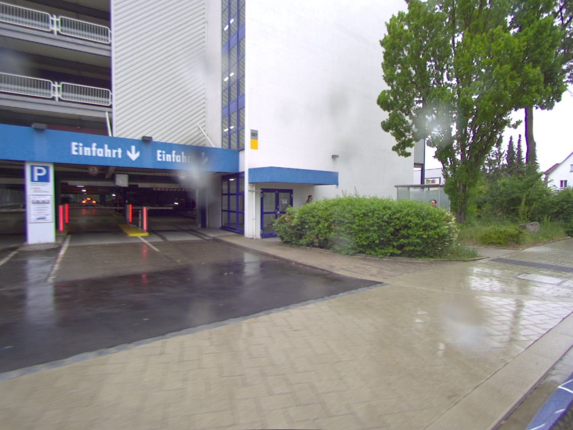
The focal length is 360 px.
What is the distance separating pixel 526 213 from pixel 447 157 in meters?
6.18

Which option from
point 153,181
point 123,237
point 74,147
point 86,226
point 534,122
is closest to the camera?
point 74,147

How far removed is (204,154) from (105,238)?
204 inches

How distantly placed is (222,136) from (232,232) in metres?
6.57

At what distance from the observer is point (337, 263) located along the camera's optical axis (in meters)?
8.63

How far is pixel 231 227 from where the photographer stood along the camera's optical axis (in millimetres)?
19439

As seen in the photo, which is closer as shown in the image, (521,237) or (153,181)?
(521,237)

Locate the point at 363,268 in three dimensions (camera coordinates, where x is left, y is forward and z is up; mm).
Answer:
(-1716, 7973, -1150)

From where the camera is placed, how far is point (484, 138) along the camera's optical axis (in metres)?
14.8

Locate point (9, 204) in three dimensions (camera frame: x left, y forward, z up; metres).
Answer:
(11.36, 14.48, 0.41)

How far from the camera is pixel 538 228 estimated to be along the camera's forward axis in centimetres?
1621

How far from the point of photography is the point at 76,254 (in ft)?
33.1

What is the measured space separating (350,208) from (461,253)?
3.36 meters

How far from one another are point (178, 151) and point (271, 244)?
5430mm

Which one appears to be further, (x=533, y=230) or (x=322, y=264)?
(x=533, y=230)

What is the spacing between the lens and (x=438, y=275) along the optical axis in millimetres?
9474

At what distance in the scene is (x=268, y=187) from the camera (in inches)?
625

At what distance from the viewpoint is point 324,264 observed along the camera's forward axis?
27.8 ft

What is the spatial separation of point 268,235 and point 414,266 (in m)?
8.43

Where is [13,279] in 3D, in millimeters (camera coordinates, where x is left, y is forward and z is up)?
(5255, 6834, -1196)

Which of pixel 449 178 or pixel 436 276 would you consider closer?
pixel 436 276

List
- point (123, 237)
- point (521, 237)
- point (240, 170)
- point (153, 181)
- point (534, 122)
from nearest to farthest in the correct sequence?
1. point (521, 237)
2. point (123, 237)
3. point (240, 170)
4. point (153, 181)
5. point (534, 122)

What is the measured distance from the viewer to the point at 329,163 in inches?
729
